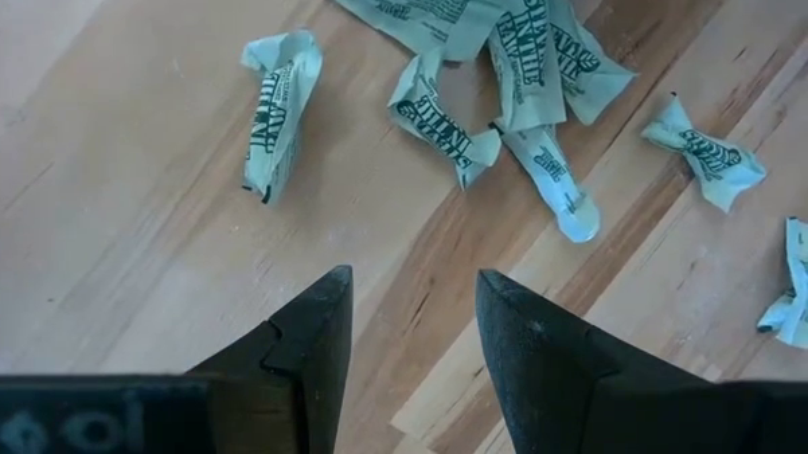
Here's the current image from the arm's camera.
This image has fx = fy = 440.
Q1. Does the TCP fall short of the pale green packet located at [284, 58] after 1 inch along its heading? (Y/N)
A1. Y.

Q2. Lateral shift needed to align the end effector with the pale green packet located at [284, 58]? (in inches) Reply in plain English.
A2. I'd say 1.7 inches left.

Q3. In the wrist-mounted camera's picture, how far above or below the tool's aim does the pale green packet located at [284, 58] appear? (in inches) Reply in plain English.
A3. Go 2.2 inches up.

